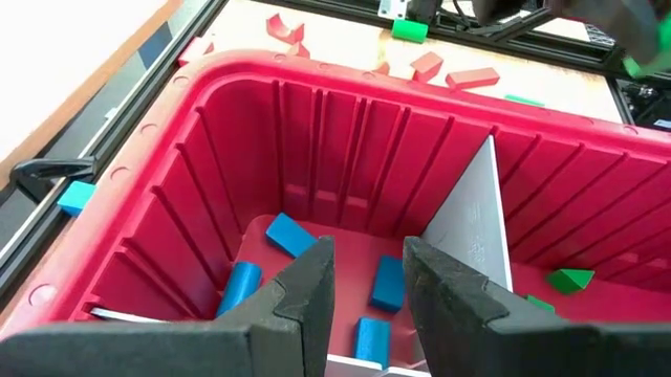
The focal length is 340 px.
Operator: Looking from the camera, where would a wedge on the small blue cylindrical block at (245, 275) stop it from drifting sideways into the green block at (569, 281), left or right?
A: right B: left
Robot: A: right
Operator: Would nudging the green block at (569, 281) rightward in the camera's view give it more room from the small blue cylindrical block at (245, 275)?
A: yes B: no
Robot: A: yes
